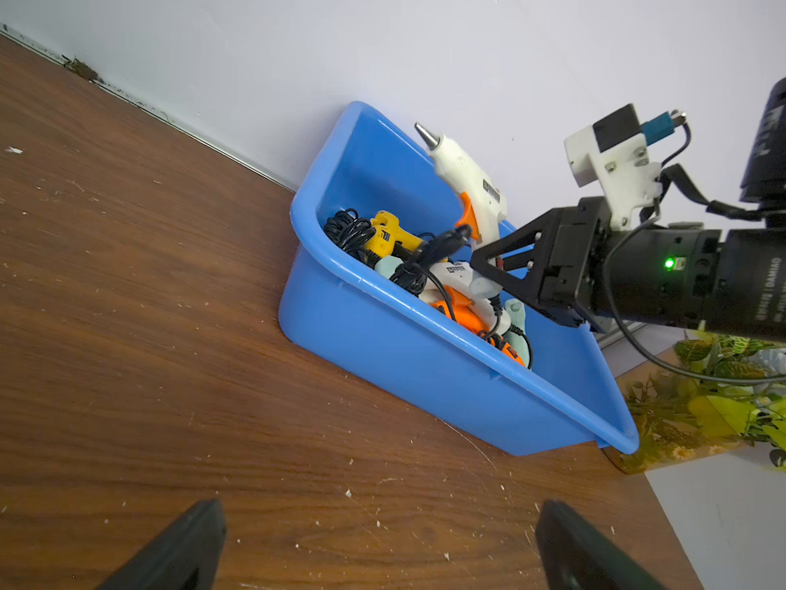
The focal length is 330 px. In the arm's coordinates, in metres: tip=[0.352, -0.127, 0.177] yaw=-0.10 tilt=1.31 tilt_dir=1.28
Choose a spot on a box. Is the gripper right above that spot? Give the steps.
Box: pixel (411, 347)
Spot straight below the gripper: (216, 587)
Gap right in the image ≈ 0.086 m
Gap up in the image ≈ 0.143 m
Image right, in the arm's axes = (cos(yaw), sin(yaw)) = (cos(-0.10), sin(-0.10)) = (0.995, -0.100)
Image up, in the arm's axes = (-sin(yaw), cos(yaw)) = (0.100, 0.995)
Move = gap right × image right + gap up × image up = 0.086 × (0.995, -0.100) + 0.143 × (0.100, 0.995) = (0.100, 0.134) m
Goal = tip + move = (0.352, -0.127) + (0.100, 0.134) = (0.452, 0.007) m
Length of the move = √(0.100² + 0.134²) = 0.167 m
Lined up (within 0.02 m)? 0.167 ≥ 0.02, so no
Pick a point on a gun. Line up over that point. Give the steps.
Gun: pixel (463, 173)
Spot straight below the gripper: (216, 587)
Gap right in the image ≈ 0.074 m
Gap up in the image ≈ 0.251 m
Image right, in the arm's axes = (cos(yaw), sin(yaw)) = (cos(-0.10), sin(-0.10)) = (0.995, -0.100)
Image up, in the arm's axes = (-sin(yaw), cos(yaw)) = (0.100, 0.995)
Move = gap right × image right + gap up × image up = 0.074 × (0.995, -0.100) + 0.251 × (0.100, 0.995) = (0.099, 0.242) m
Goal = tip + move = (0.352, -0.127) + (0.099, 0.242) = (0.451, 0.115) m
Length of the move = √(0.099² + 0.242²) = 0.261 m
Lined up to begin with (within 0.02 m)? 0.261 ≥ 0.02, so no
